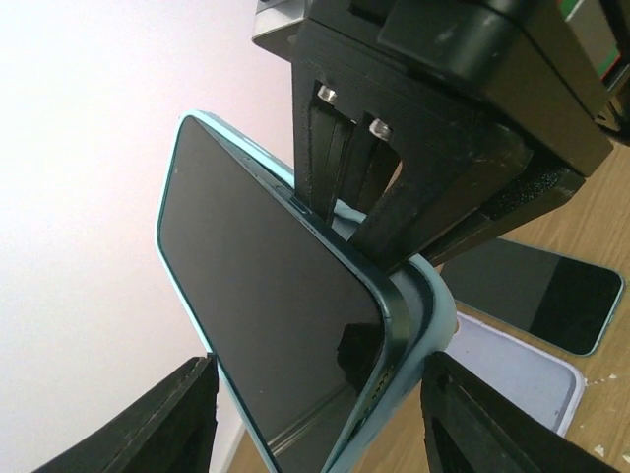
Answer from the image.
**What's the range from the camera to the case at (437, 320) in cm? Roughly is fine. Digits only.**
9

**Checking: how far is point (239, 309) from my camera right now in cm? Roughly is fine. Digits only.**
13

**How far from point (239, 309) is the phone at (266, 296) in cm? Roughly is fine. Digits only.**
2

